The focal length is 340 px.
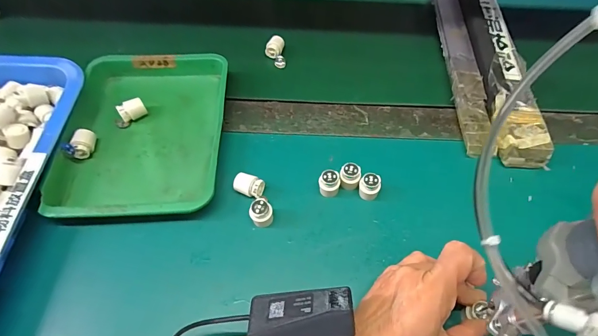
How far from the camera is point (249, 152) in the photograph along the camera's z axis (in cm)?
39.1

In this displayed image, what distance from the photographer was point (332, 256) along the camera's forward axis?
32.0 cm

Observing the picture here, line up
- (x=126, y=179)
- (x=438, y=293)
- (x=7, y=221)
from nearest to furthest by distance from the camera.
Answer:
(x=438, y=293)
(x=7, y=221)
(x=126, y=179)

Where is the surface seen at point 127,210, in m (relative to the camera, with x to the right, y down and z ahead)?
(-0.156, 0.040, 0.329)

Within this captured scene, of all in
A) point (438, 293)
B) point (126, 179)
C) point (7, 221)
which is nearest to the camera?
point (438, 293)

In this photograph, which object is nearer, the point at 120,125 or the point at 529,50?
the point at 120,125

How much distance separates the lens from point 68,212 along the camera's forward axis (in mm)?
334

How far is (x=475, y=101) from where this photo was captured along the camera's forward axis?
40.2 cm

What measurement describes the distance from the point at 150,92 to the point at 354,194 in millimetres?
284

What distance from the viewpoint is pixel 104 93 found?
0.446m

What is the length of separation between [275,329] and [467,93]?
0.349 meters

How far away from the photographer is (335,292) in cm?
21.4

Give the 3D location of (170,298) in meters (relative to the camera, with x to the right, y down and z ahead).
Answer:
(-0.113, 0.116, 0.308)

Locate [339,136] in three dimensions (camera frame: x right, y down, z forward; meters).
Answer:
(0.048, -0.037, 0.399)

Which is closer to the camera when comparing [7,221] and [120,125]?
[7,221]

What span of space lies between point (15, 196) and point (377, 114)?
14.47 inches

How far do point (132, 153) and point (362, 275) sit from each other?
0.279 m

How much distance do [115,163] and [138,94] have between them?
4.06 inches

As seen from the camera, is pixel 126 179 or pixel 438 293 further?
pixel 126 179

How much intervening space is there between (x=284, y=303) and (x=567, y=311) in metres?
0.157

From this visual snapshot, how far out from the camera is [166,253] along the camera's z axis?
0.329m

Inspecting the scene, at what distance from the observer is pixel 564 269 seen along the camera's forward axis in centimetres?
14.3

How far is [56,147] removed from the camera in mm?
370
